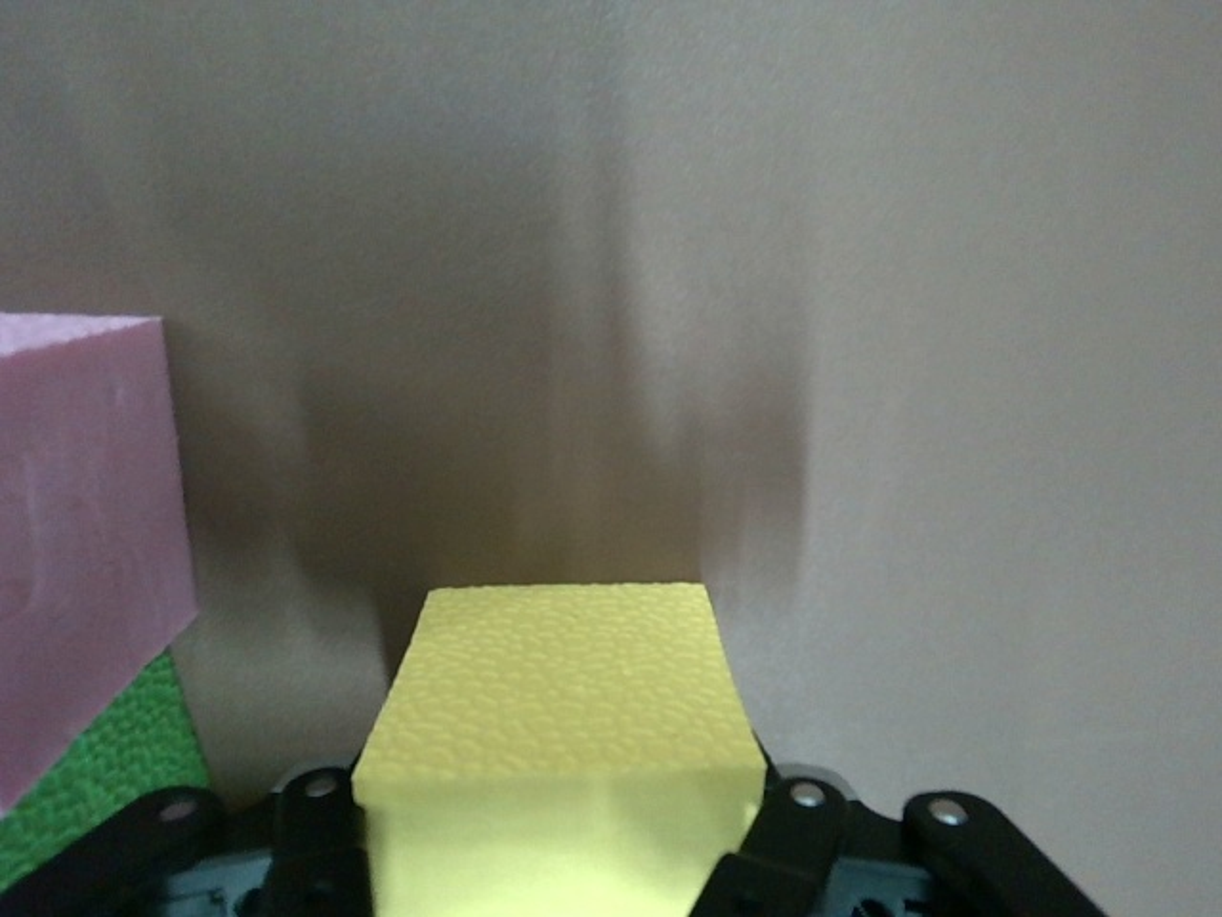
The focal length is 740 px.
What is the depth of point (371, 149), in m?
0.132
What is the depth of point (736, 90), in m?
0.134
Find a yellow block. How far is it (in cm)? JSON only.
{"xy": [562, 763], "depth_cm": 10.9}
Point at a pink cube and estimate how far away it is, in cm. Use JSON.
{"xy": [96, 553], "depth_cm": 12.1}
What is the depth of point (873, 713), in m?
0.176
